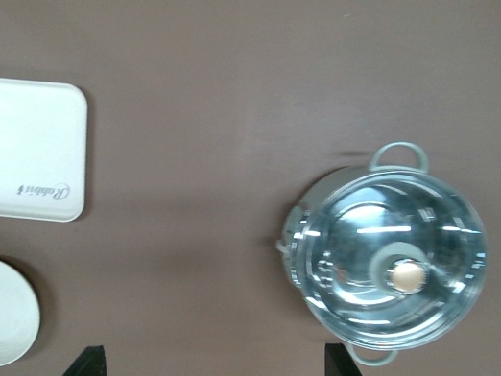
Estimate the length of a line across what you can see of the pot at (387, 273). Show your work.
Actual span ≈ 23.8 cm
Opposite edges: (315, 315), (455, 192)
Span in the image = √((455 - 315)² + (315 - 192)²) = 186 px
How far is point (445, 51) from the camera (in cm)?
55.3
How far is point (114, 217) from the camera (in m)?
0.613
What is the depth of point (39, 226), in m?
0.619
